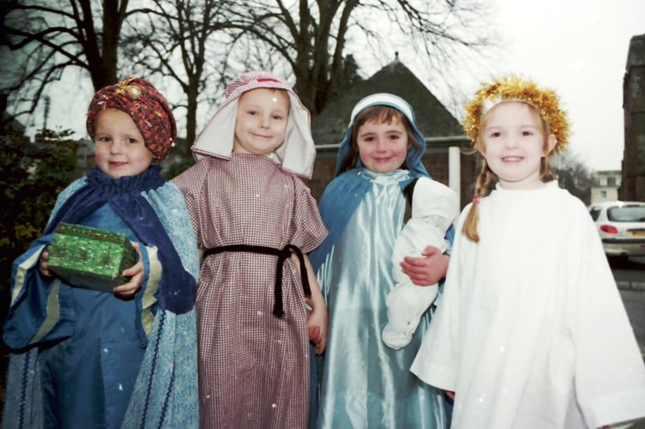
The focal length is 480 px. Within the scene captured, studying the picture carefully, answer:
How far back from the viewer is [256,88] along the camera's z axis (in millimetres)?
2449

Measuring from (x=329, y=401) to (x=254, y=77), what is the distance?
5.53 feet

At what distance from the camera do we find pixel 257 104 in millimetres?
2445

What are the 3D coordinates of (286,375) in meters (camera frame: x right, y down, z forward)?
(-0.17, 0.75, 2.25)

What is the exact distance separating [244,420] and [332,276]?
836 millimetres

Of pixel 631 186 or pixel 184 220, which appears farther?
pixel 631 186

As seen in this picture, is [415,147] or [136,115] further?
[415,147]

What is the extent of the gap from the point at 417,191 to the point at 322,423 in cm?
126

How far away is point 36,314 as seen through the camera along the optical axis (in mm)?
1988

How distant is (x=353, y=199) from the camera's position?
2613 millimetres

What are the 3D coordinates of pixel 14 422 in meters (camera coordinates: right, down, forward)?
(-1.31, 0.88, 2.04)

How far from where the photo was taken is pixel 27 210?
165 inches

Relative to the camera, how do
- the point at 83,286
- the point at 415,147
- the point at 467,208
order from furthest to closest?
the point at 415,147
the point at 467,208
the point at 83,286

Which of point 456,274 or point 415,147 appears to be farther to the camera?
point 415,147

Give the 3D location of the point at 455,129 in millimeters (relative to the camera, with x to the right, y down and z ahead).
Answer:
(3138, -2000, 11422)

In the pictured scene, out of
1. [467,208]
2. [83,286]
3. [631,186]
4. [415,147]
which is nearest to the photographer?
[83,286]

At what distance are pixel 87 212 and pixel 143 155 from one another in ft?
1.13

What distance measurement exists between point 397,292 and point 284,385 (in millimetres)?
686

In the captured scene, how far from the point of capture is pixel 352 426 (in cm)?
239

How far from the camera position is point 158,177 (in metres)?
2.24

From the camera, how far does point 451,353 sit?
82.9 inches

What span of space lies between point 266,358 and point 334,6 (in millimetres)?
14617

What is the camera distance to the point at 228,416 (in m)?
2.13
